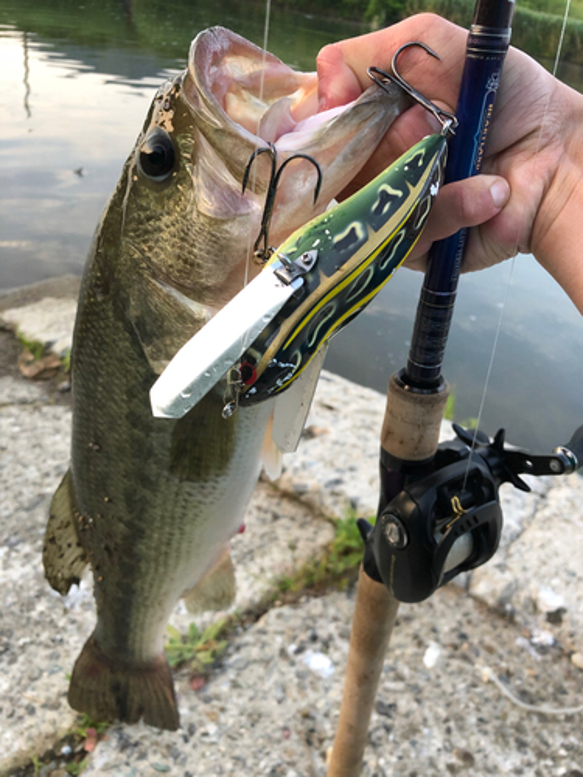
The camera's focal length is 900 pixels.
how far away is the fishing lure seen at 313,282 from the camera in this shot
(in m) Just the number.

0.279

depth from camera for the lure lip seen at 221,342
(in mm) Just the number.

269

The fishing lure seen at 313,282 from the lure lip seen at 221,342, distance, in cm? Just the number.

3.5

